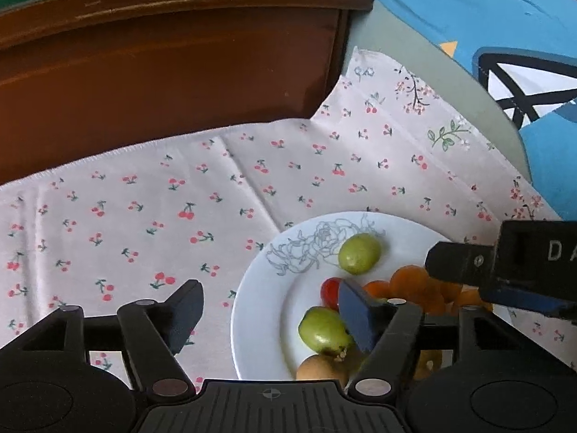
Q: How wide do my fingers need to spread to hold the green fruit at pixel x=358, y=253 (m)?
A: The green fruit at pixel x=358, y=253: about 0.03 m.
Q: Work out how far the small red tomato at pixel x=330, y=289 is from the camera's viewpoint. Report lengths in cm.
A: Roughly 22 cm from the viewpoint.
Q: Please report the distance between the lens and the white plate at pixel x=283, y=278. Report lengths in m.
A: I'd say 0.24 m.
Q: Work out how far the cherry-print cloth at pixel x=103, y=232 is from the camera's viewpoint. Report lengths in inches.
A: Approximately 10 in.
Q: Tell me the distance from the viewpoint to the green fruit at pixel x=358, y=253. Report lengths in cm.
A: It's about 24 cm away.
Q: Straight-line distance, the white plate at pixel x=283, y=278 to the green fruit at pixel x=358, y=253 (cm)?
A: Roughly 6 cm.
